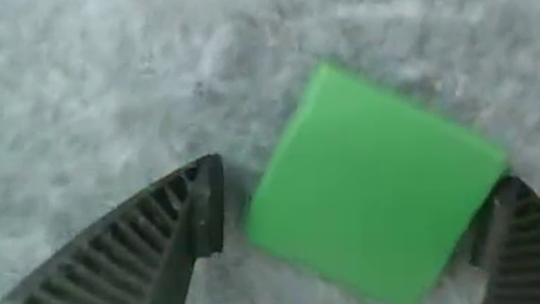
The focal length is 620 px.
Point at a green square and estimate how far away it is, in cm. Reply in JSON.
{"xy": [375, 183], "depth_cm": 13.2}
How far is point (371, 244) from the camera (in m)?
0.134
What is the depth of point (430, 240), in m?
0.133
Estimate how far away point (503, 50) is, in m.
0.134
